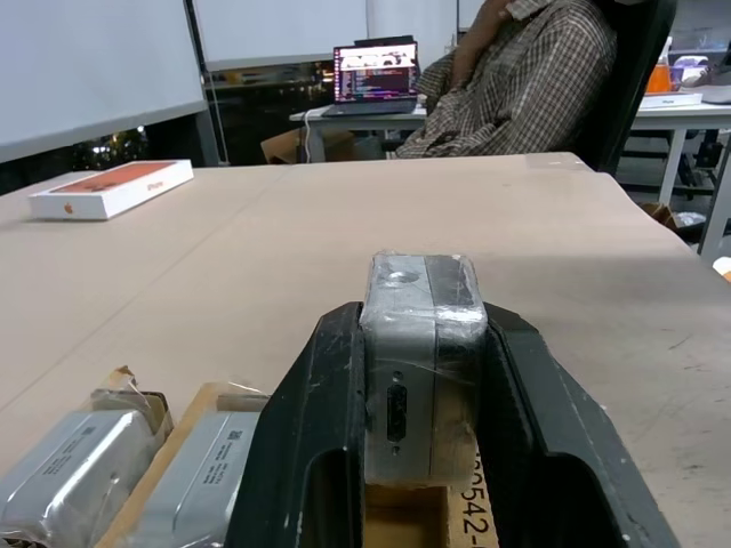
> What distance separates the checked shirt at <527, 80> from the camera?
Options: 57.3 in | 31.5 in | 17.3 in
31.5 in
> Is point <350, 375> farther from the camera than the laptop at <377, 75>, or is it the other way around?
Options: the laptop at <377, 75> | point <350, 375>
the laptop at <377, 75>
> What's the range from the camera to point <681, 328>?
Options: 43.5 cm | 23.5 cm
23.5 cm
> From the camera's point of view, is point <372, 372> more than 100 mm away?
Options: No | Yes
No
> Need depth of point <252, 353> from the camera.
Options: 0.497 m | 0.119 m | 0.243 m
0.243 m
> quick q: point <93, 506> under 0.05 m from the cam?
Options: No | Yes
No
